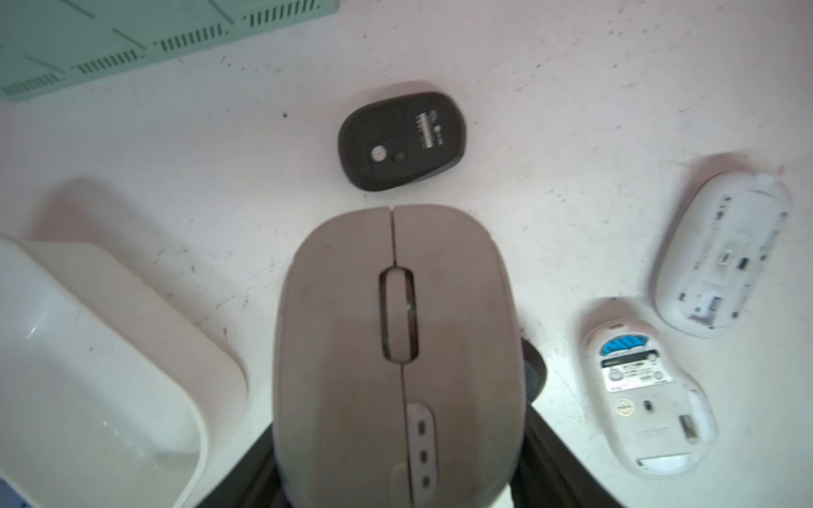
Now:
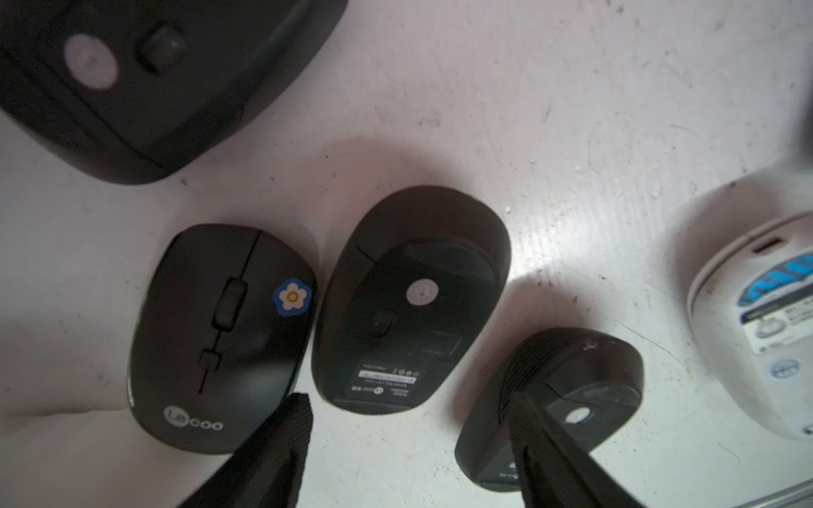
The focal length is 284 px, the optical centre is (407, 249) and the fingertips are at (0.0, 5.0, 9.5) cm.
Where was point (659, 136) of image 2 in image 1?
[576, 258]
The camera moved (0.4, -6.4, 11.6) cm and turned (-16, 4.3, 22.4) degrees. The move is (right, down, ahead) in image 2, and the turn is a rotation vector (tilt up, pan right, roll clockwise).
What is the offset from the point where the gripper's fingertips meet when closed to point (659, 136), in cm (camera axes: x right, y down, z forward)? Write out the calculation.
Match in image 1: (576, 258)
Lens distortion: small
With the camera's turn undone = (576, 258) rotated by (16, -4.3, -22.4) degrees = (533, 117)
Shift in x = 533 - 659 = -126 px
Pixels from centre = 533 - 407 = 126 px
Depth = (focal length * move right - pixels from centre * move ahead) / shift = (284 * 0.4 - 126 * 11.6) / (-126) = (113.6 - 1461.6) / (-126) = -1348 / (-126) = 10.7 cm
Right of the camera: about 9.5 cm
Down from the camera: about -4.0 cm
From the fingertips = (right, down, depth) - fingertips = (9.5, -4.0, 10.7) - (0.0, 5.0, 9.5) = (9.5, -9.0, 1.2) cm
Between the fingers? no
